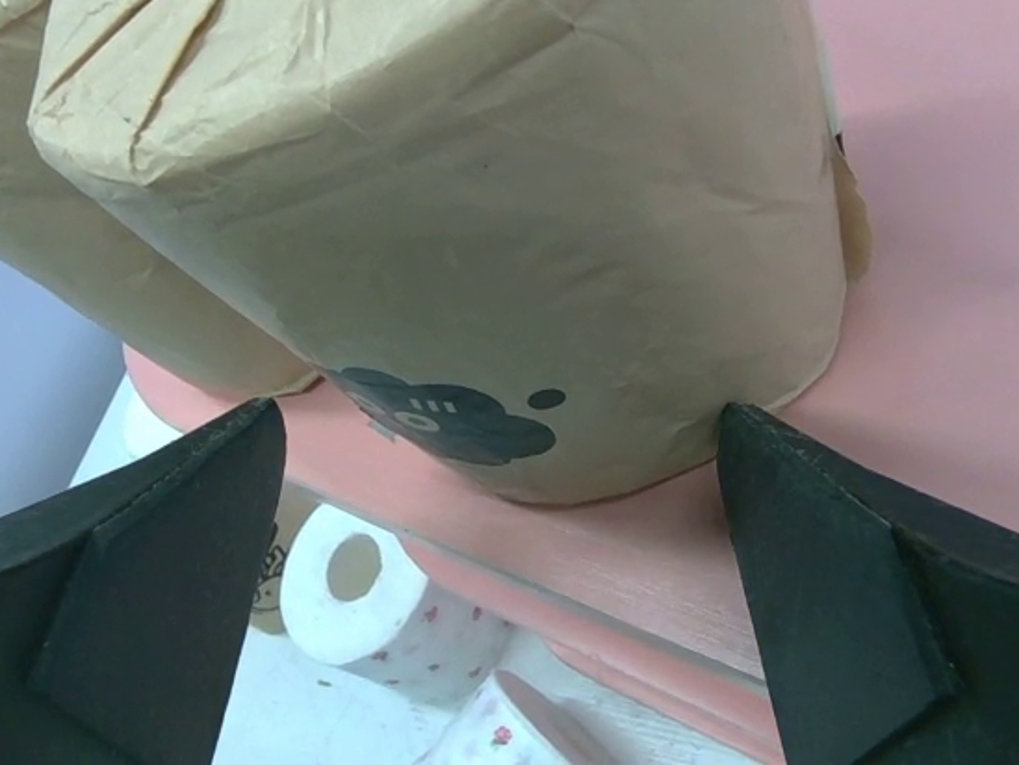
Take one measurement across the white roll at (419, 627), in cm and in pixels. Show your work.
True size ~ 14.7 cm
Endpoints: (288, 566), (495, 662)
Apparent size = sqrt((495 - 288)**2 + (662 - 566)**2) = 228 px
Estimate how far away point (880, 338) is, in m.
0.157
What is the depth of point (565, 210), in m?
0.095
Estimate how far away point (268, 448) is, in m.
0.139
